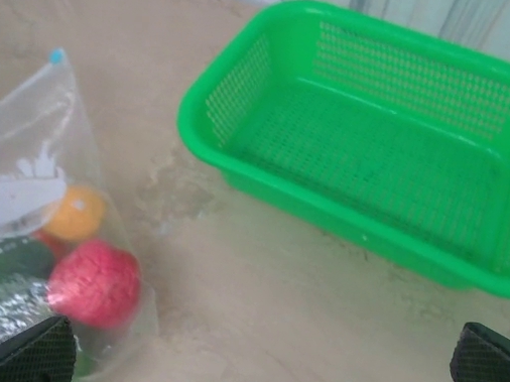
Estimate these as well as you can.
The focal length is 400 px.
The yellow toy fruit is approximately 3.8 centimeters in width.
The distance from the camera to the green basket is 47.8 centimeters.
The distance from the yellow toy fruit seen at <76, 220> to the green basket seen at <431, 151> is 39.8 centimeters.
